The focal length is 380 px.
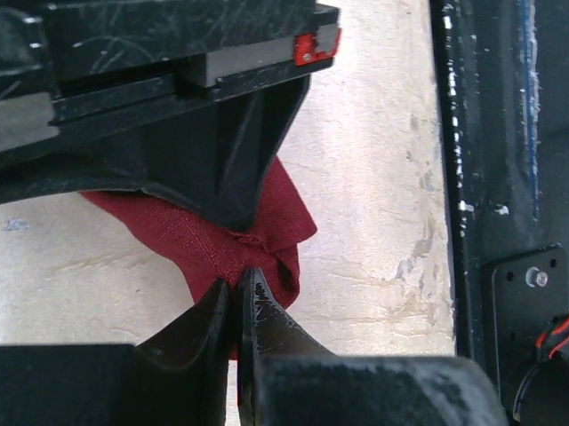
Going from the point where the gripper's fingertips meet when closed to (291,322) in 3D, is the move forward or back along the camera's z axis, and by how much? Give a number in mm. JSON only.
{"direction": "back", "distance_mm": 51}

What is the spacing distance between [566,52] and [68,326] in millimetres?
337

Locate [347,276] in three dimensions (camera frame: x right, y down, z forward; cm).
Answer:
(3.4, 3.5, 21.4)

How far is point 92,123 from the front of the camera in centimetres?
7.2

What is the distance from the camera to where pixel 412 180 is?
228mm

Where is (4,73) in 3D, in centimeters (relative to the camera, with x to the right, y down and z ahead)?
(-3.4, -1.7, 4.4)

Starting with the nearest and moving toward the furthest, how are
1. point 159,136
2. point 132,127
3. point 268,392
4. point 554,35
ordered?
point 268,392, point 132,127, point 159,136, point 554,35

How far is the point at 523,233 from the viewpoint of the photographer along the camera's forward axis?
26.1cm

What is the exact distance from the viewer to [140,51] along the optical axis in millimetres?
63

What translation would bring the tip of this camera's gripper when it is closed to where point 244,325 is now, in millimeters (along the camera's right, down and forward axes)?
(6, 2, -52)

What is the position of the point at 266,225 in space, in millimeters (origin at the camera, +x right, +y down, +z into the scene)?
(-9, 6, 172)

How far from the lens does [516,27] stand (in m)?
0.246

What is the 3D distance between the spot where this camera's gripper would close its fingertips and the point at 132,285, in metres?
0.057

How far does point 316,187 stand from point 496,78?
0.141m

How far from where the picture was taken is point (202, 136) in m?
0.114

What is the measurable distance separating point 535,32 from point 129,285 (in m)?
0.286

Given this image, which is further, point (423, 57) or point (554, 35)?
point (554, 35)

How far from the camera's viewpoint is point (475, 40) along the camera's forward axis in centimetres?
23.7

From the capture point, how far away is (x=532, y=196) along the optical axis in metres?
0.261

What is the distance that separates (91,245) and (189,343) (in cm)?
10.3

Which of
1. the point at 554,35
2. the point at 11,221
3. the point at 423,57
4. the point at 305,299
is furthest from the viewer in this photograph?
the point at 554,35

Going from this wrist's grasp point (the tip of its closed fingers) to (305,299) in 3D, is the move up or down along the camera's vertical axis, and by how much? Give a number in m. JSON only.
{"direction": "down", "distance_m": 0.020}

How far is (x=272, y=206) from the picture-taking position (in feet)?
0.571

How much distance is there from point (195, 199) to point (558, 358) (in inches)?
10.75

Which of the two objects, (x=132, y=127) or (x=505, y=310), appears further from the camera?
(x=505, y=310)

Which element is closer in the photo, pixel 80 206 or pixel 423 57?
pixel 80 206

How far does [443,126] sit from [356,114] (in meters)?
0.061
